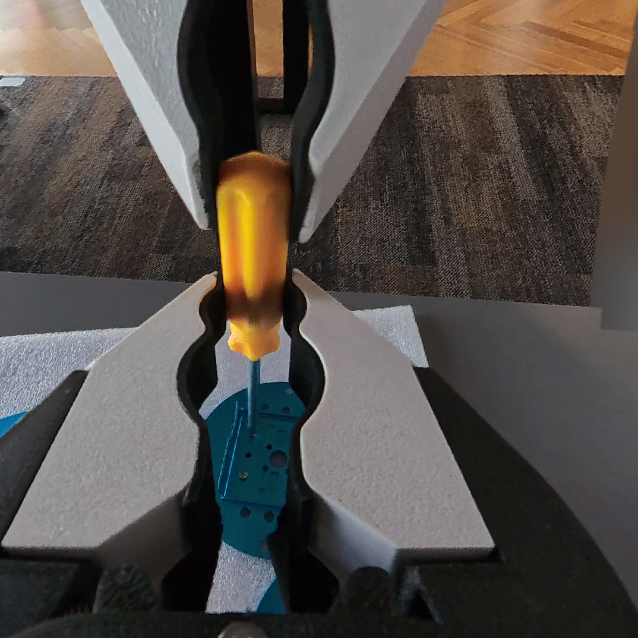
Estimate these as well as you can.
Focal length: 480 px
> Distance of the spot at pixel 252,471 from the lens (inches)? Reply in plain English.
The spot at pixel 252,471 lies at roughly 8.1in from the camera.
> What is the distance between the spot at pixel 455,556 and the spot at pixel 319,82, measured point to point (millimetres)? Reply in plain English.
The spot at pixel 455,556 and the spot at pixel 319,82 sit about 80mm from each other.
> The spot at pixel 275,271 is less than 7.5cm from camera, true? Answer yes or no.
no
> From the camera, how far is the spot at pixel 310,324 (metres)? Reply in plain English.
The spot at pixel 310,324 has a depth from the camera of 0.109m.
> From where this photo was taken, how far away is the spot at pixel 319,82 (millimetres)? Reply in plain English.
The spot at pixel 319,82 appears at a camera distance of 88mm.
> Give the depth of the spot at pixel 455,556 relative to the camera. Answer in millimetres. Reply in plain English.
The spot at pixel 455,556 is at a depth of 66mm.
